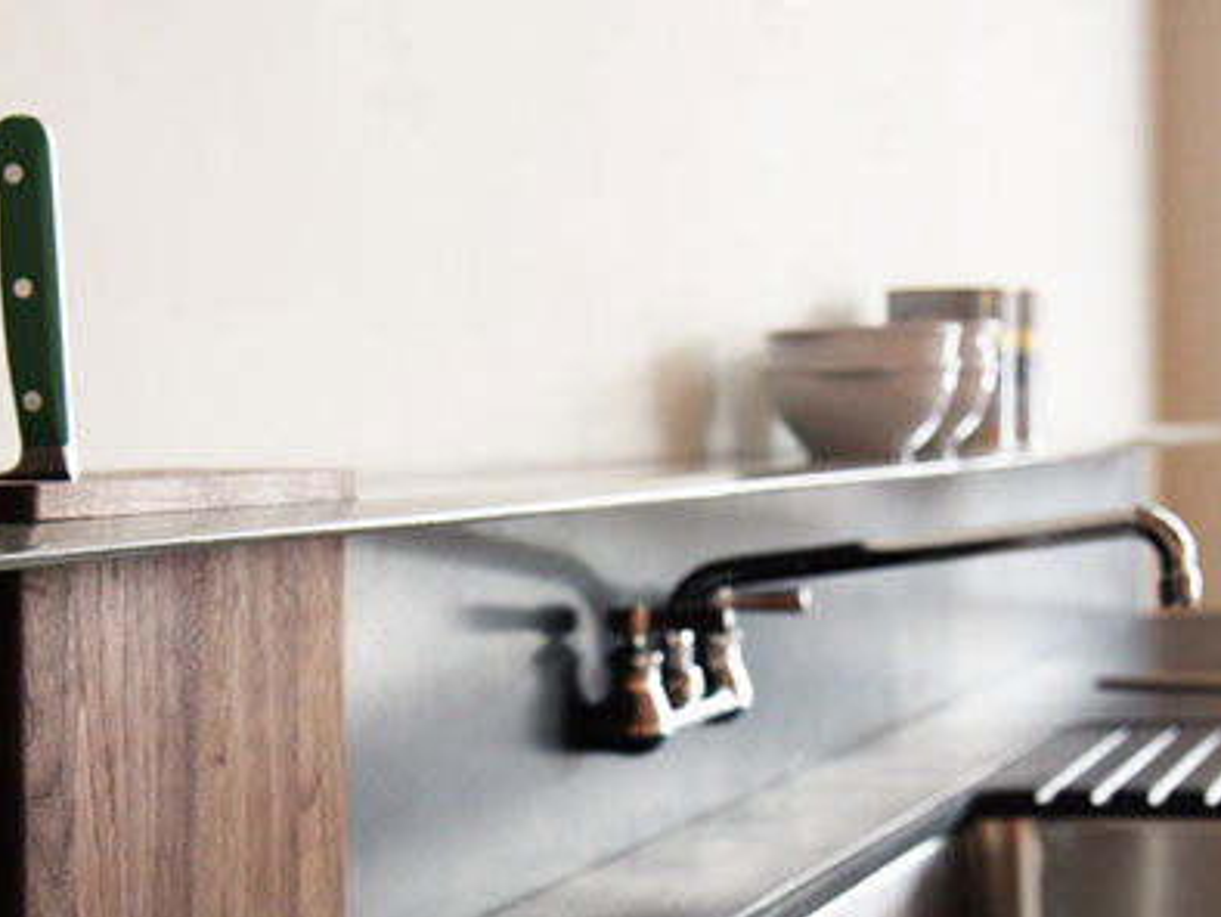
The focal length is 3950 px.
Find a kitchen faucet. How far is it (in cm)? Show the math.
Pixel: (711, 599)
Edges: (587, 710), (1169, 512)
Size in the image = sqrt((1169 - 587)^2 + (710 - 512)^2) = 615 px
Physical size ≈ 34.9 cm
Distance from the camera = focal length * physical size / size in the image = 3950 * 34.9 / 615 = 224.2 cm
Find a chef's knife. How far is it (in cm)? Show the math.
Pixel: (32, 292)
Edges: (17, 116), (48, 478)
Size in the image = sqrt((48 - 17)^2 + (478 - 116)^2) = 363 px
Physical size ≈ 14.6 cm
Distance from the camera = focal length * physical size / size in the image = 3950 * 14.6 / 363 = 158.9 cm
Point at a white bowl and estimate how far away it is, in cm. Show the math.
Pixel: (863, 407)
Edges: (770, 401), (946, 407)
Size in the image = sqrt((946 - 770)^2 + (407 - 401)^2) = 176 px
Physical size ≈ 11.3 cm
Distance from the camera = focal length * physical size / size in the image = 3950 * 11.3 / 176 = 253.6 cm
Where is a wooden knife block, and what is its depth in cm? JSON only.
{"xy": [72, 816], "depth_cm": 156.8}
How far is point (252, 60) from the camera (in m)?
1.936
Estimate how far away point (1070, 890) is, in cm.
247.6
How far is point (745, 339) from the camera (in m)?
2.601
